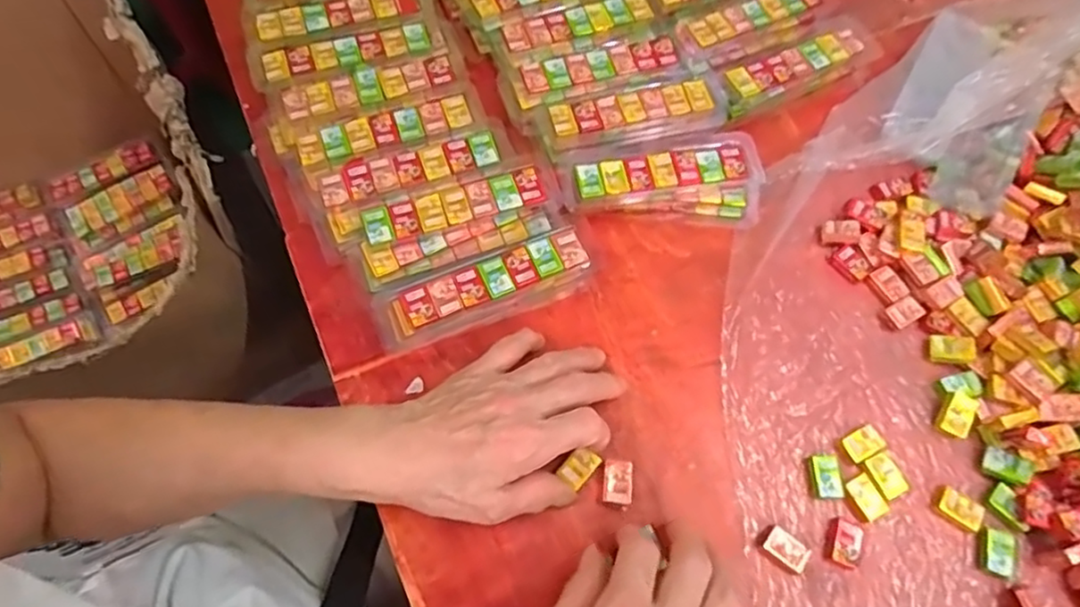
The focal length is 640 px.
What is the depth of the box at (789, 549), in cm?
37.4
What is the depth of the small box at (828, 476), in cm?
39.3
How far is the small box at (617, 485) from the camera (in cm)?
38.5
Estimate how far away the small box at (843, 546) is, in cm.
37.7
